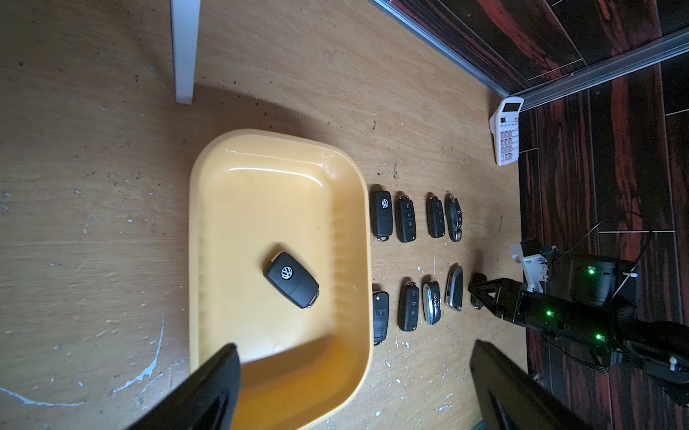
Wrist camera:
Would a block dropped immediately to the image-right of the black key at <434, 205> crowd the space between the black key at <434, 205> and the car key at <285, 273>?
A. yes
B. no
B.
From the camera's view, which side of the car key at <285, 273> should you push, right or left, to slide it toward the black key at <434, 205>?
A. right
B. left
B.
Suppose a person claims the black key at <434, 205> is farther from the lens than the car key at <285, 273>. Is that person wrong or right?
A. right
B. wrong
A.
If a photographer sorted just the black key at <434, 205> and the car key at <285, 273> into near and far layers, would the car key at <285, 273> go in the foreground or the background?
A. the foreground
B. the background
A.
